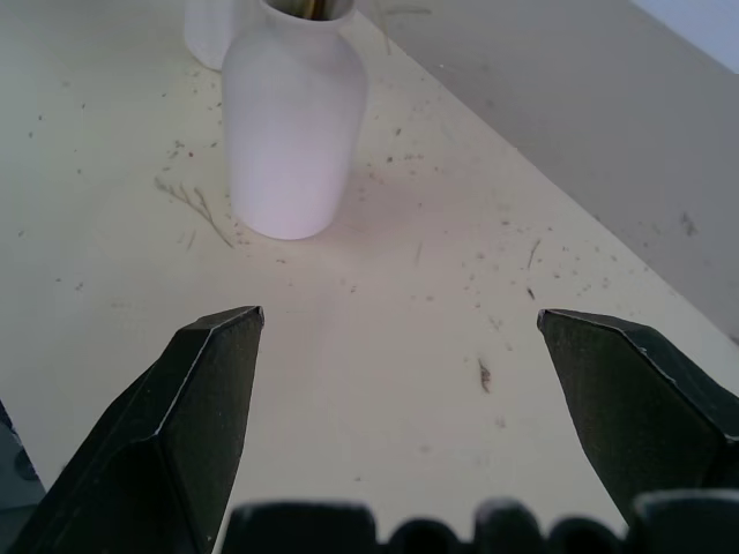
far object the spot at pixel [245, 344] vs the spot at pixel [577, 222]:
spot at pixel [577, 222]
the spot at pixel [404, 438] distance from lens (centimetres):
25.8
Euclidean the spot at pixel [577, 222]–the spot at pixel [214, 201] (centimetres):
29.6
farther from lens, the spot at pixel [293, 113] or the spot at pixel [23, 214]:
spot at pixel [23, 214]
